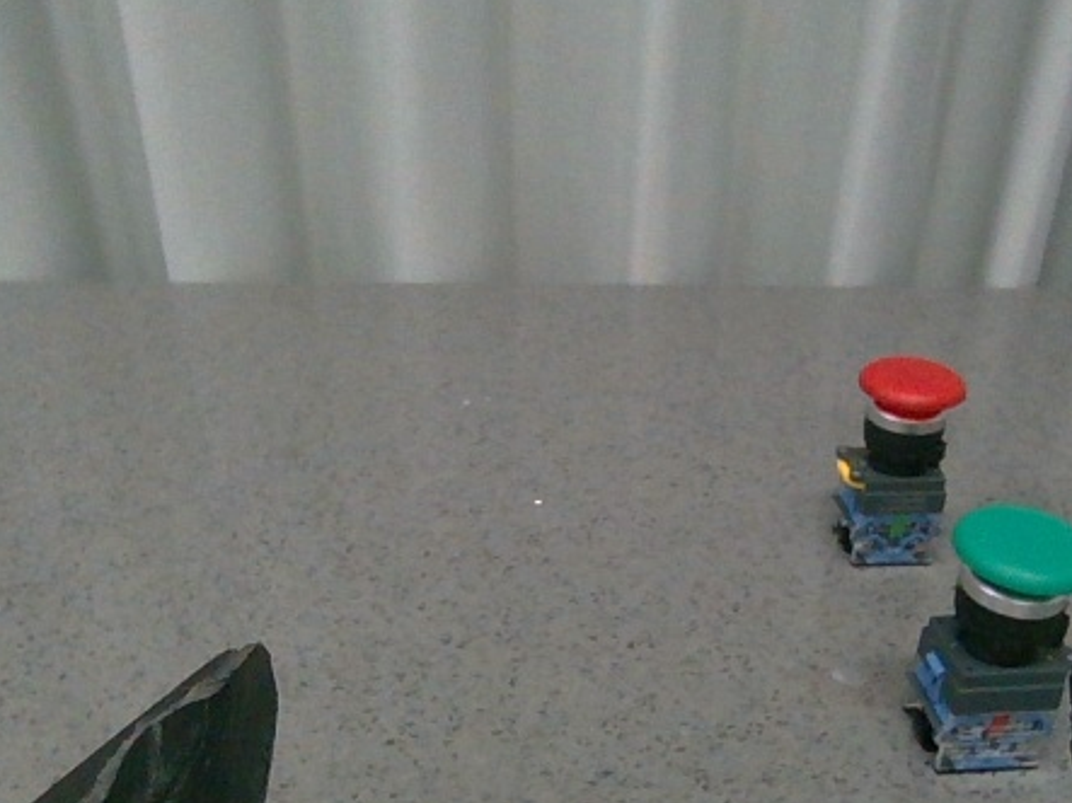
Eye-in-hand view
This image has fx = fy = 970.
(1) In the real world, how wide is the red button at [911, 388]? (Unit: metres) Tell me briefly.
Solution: A grasp on the red button at [911, 388] requires a jaw opening of about 0.036 metres.
